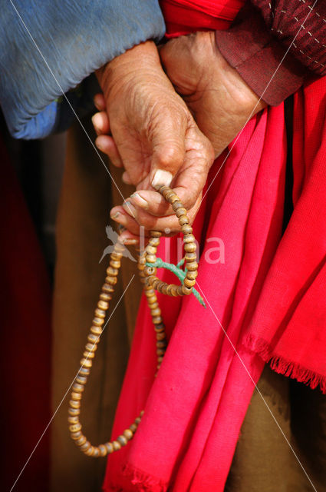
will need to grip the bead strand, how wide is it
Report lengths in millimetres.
66 millimetres
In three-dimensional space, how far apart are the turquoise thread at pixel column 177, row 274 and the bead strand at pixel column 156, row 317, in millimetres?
109 millimetres
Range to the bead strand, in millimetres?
642 millimetres
